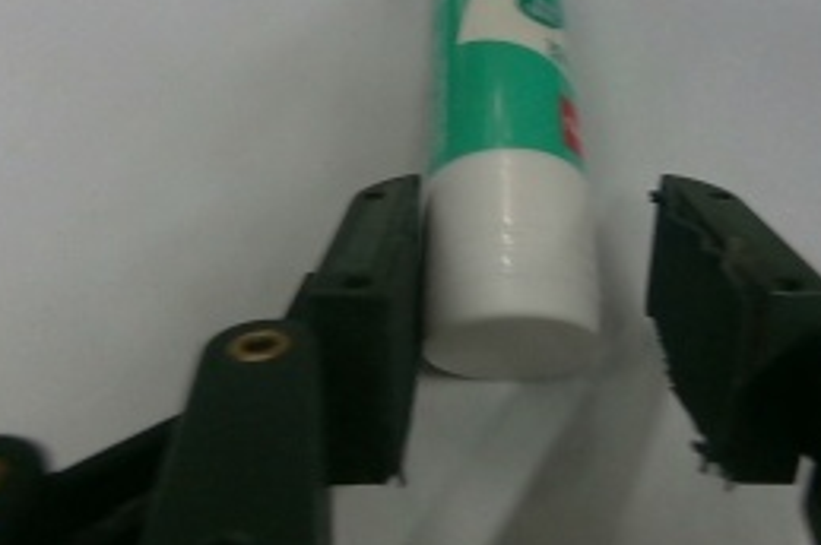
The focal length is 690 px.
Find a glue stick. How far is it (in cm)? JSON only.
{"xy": [511, 277], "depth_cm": 8.9}
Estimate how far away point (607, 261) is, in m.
0.118
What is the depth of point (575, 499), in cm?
9.8
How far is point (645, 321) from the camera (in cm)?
11.3
